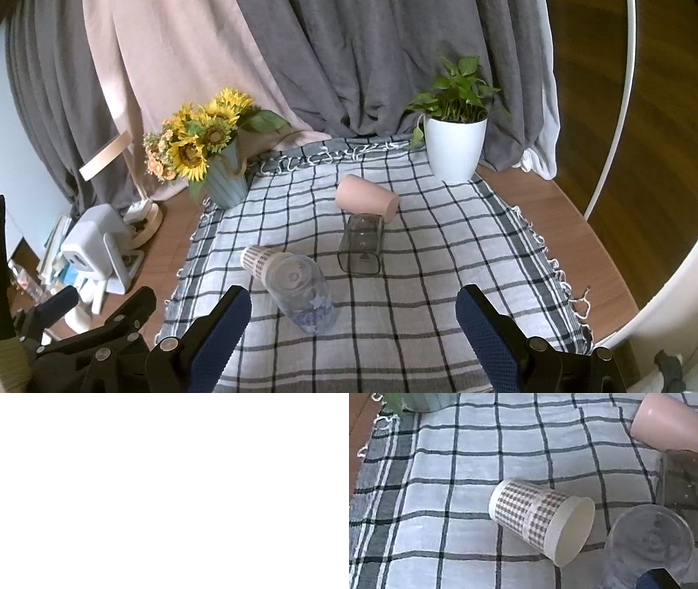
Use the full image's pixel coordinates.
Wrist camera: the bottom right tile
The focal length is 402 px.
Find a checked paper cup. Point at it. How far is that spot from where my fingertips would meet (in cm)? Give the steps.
Where the fingertips would meet: pixel (469, 561), depth ~ 13.1 cm
Checked paper cup: pixel (539, 521), depth ~ 37.4 cm
Ahead = object depth - fingertip depth = 37.4 - 13.1 = 24.3 cm
Right of the fingertips ~ 6.6 cm
Down from the fingertips ~ 2.6 cm
Straight-line distance = sqrt(ahead**2 + right**2 + down**2) = sqrt(24.3**2 + 6.6**2 + 2.6**2) = 25.3 cm
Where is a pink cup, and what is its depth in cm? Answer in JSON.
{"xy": [670, 423], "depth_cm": 45.2}
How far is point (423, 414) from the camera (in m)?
0.61
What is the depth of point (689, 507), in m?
0.39
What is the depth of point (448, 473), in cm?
51.2
